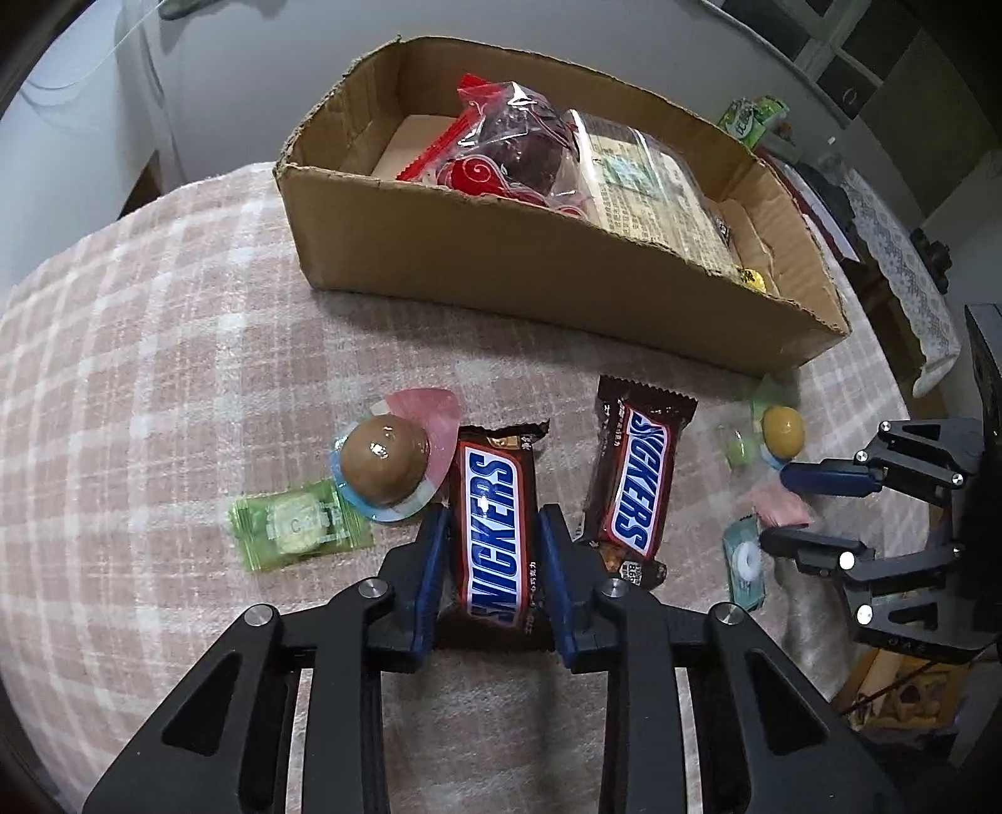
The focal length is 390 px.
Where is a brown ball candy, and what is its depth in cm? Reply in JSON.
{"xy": [384, 456], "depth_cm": 11.1}
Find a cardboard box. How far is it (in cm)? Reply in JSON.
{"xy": [377, 235], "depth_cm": 11.1}
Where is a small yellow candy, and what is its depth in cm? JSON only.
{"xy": [781, 422], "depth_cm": 16.0}
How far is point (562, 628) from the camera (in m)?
0.075
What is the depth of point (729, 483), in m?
0.155
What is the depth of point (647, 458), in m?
0.129
